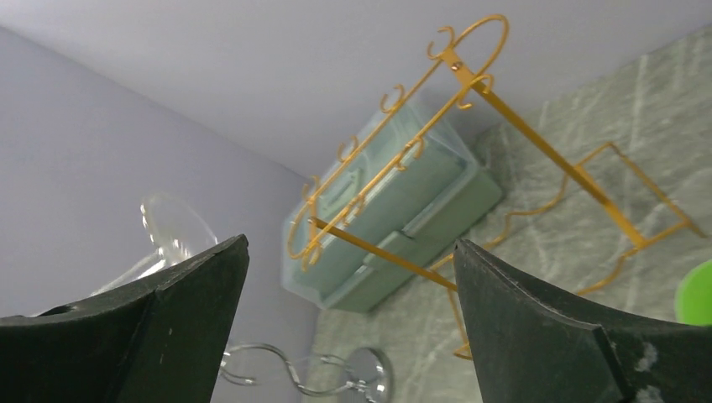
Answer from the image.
(1) For alignment with the green cup near (693, 295), would you move the gripper left or right?
Solution: right
(2) Would the tool's pointing direction hit within 0.04 meters of the rack near (478, 81)? Yes or no?
Solution: no
